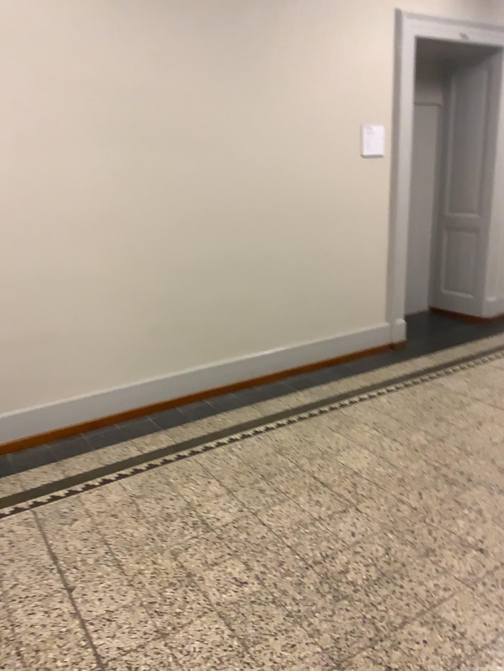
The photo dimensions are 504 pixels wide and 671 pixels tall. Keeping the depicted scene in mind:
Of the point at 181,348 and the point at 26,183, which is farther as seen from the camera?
the point at 181,348

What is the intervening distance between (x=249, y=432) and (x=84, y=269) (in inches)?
52.1

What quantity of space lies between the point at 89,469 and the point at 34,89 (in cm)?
196

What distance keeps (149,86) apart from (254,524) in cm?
240

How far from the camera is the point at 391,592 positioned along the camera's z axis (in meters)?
1.96

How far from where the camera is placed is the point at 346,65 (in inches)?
151

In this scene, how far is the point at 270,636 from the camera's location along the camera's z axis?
1.80m

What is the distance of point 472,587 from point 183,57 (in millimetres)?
3012

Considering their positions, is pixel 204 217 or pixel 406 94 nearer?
pixel 204 217

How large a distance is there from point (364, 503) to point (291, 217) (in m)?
2.09

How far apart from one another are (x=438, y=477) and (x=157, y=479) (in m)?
1.36

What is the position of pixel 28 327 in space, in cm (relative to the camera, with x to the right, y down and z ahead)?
(-122, 0, 307)

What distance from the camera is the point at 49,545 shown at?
90.0 inches

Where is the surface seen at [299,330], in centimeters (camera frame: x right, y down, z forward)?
(36, 2, 413)

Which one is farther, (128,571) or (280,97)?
(280,97)

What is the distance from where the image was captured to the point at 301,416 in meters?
3.38

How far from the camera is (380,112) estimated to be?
161 inches

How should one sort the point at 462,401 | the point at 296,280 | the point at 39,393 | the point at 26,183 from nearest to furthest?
the point at 26,183 → the point at 39,393 → the point at 462,401 → the point at 296,280

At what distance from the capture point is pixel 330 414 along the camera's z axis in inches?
134

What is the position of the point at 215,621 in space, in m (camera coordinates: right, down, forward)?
(-0.12, 0.98, 1.87)

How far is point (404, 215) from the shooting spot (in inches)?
175

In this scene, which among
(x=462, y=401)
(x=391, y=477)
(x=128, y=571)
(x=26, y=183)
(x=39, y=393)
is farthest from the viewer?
(x=462, y=401)

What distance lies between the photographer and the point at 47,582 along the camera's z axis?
6.83 ft
